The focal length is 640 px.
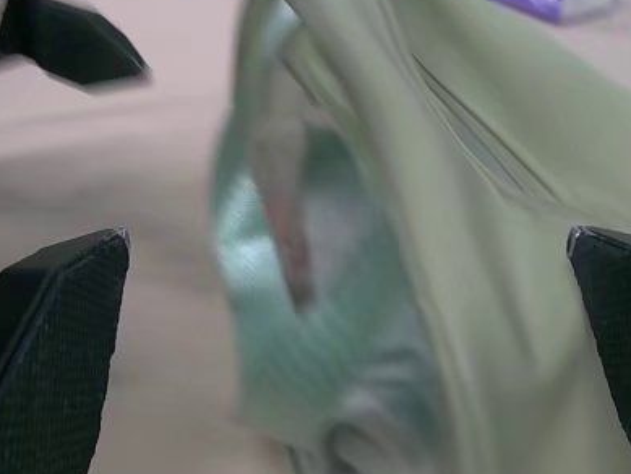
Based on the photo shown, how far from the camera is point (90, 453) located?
0.08 metres

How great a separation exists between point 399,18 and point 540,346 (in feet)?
0.29

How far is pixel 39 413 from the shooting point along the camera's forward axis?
6.8 cm

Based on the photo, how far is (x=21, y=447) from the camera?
6.4cm

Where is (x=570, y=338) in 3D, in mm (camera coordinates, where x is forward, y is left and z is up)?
(105, -40, -16)

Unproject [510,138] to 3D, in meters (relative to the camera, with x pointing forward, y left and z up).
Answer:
(0.134, -0.040, 0.021)

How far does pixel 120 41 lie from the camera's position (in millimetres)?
218

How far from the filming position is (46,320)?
0.07 meters

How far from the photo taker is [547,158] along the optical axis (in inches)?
5.85

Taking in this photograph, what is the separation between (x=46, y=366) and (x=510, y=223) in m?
0.07

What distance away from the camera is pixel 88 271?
83 millimetres

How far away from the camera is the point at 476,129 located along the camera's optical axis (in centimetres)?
15.3

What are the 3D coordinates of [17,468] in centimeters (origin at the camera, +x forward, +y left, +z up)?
(6.3, 2.9, -2.2)

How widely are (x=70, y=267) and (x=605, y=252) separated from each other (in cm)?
7.5

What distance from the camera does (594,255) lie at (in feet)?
0.32
